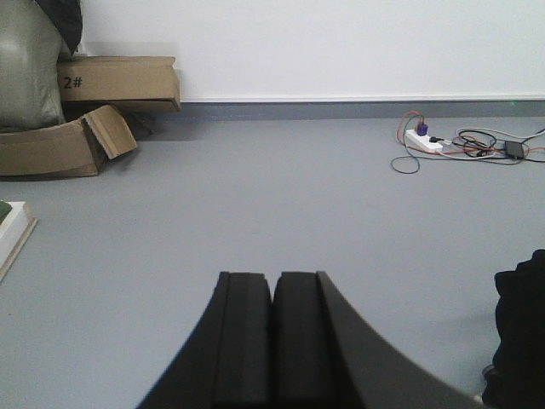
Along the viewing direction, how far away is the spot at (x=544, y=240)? Roughly 156.3 cm.
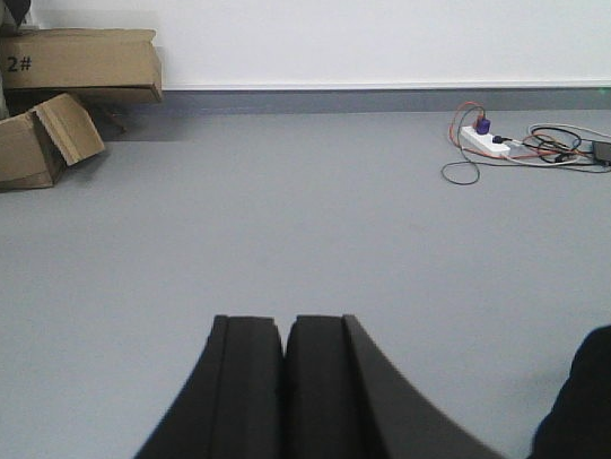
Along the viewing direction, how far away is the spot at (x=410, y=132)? Roughly 223.5 cm.
